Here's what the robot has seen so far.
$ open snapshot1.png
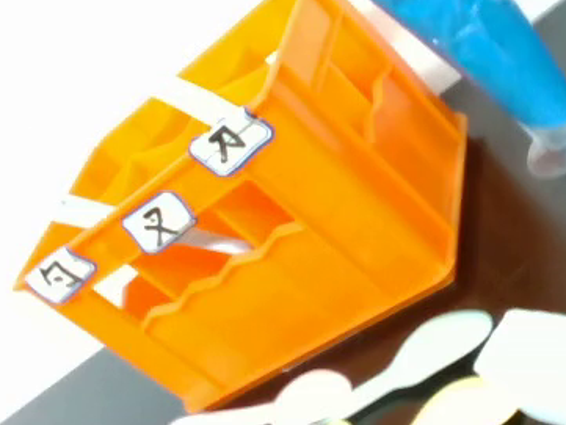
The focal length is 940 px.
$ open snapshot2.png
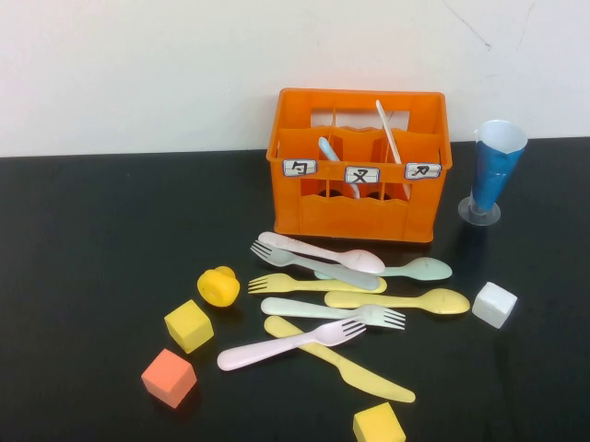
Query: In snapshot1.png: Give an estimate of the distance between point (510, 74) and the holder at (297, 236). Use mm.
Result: ~102 mm
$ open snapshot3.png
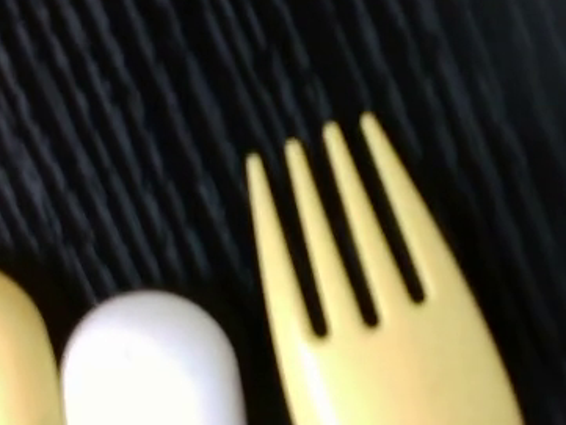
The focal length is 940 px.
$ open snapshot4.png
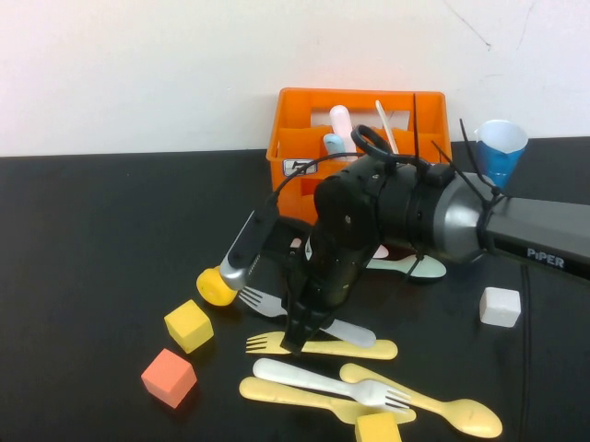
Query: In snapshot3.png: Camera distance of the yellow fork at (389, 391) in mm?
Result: ~109 mm
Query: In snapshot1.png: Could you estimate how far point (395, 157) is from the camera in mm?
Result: ~379 mm
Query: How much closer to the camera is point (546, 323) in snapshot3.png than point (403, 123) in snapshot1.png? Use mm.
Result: 280 mm
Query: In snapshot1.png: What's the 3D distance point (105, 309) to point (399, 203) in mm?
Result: ~144 mm
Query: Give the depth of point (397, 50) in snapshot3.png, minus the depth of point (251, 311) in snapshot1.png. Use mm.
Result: -290 mm
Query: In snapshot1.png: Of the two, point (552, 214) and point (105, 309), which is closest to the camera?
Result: point (552, 214)
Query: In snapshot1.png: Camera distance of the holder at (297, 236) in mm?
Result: ~367 mm
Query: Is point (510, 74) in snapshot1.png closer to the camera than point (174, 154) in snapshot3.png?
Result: no
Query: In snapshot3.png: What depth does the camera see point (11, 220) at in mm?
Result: ~118 mm
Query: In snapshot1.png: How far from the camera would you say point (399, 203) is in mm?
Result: ~363 mm
